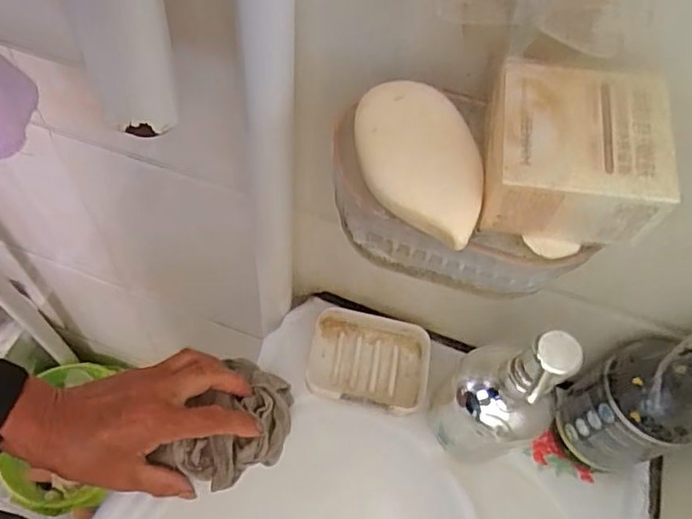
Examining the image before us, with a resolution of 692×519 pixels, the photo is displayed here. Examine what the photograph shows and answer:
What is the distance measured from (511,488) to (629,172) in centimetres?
35.7

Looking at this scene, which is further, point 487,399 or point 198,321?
point 198,321

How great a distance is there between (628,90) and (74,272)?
2.300 ft

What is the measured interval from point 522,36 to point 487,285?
11.9 centimetres

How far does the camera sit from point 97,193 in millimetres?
569

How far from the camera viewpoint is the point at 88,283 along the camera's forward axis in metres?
0.765

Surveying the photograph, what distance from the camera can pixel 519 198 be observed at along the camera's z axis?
25.1 cm

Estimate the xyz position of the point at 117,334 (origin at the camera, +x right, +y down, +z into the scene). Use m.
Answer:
(-0.368, 0.122, 0.894)

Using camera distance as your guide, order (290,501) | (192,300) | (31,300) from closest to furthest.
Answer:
(290,501) < (192,300) < (31,300)

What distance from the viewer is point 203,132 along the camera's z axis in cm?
43.8

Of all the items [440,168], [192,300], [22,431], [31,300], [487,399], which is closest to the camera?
[440,168]

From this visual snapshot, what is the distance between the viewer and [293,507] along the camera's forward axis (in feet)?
1.768

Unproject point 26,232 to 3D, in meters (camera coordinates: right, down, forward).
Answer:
(-0.415, -0.035, 0.709)

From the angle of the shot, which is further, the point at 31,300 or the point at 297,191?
the point at 31,300

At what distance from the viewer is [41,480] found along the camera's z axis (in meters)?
0.979

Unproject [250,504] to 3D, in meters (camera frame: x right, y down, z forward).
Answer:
(-0.090, 0.231, 0.535)

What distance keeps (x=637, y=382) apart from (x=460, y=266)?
0.210m

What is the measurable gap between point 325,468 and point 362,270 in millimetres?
189

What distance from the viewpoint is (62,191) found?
0.587 m

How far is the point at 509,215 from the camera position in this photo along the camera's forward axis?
0.263m

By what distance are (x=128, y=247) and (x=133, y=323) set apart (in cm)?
21.4

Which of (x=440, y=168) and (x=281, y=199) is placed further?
(x=281, y=199)

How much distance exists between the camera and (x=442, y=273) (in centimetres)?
30.6
